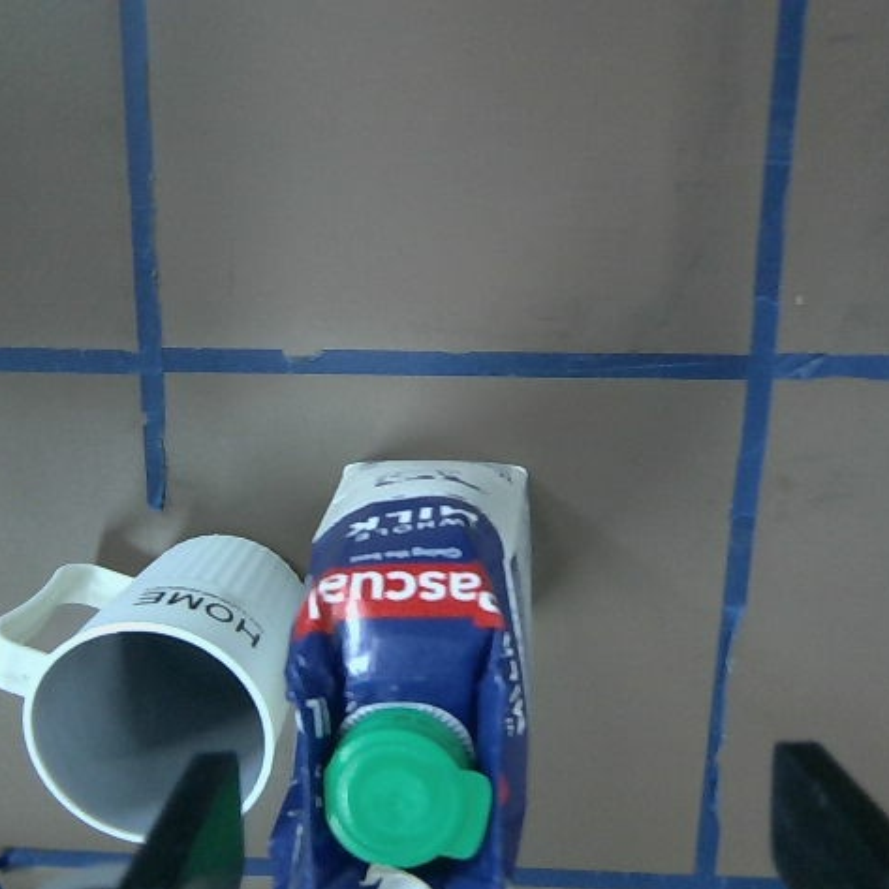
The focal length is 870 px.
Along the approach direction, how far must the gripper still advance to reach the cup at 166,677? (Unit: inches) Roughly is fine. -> 8 in more.
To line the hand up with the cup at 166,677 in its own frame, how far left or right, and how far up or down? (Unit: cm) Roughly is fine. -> Move 13 cm left and 6 cm down.
